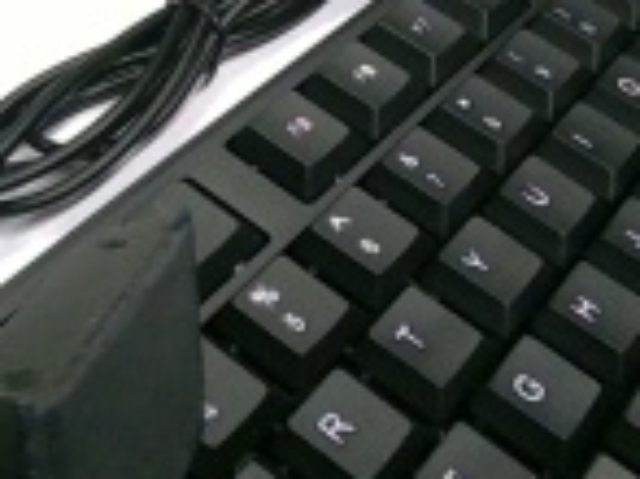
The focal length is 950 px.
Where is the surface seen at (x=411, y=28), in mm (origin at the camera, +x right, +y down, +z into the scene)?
(19, -42, 187)

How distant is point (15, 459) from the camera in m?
0.066

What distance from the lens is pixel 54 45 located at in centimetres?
20.7

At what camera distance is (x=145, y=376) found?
80 mm

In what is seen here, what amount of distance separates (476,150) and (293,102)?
35 millimetres

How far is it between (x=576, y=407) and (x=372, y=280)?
0.037 metres

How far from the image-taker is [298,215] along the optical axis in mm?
161

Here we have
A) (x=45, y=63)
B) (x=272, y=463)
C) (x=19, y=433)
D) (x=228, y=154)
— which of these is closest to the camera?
(x=19, y=433)

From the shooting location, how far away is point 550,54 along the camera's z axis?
0.187m

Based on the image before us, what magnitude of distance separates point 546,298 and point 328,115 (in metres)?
0.050

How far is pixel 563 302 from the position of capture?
152 mm

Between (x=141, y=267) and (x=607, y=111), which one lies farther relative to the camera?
(x=607, y=111)

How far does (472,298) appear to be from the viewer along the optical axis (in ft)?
0.500

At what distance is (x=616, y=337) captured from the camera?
14.9 cm

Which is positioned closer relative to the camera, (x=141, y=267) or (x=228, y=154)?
(x=141, y=267)

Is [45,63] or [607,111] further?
[45,63]

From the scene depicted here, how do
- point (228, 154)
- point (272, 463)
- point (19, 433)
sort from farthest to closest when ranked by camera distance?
point (228, 154)
point (272, 463)
point (19, 433)

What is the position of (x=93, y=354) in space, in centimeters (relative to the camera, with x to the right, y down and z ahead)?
(-1.6, 0.8, 7.1)

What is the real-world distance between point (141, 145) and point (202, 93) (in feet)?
0.063

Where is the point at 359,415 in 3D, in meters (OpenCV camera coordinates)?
(0.006, 0.025, 0.138)

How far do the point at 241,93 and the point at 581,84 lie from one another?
0.234 feet

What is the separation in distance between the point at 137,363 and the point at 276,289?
70mm

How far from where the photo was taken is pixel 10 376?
0.224 feet
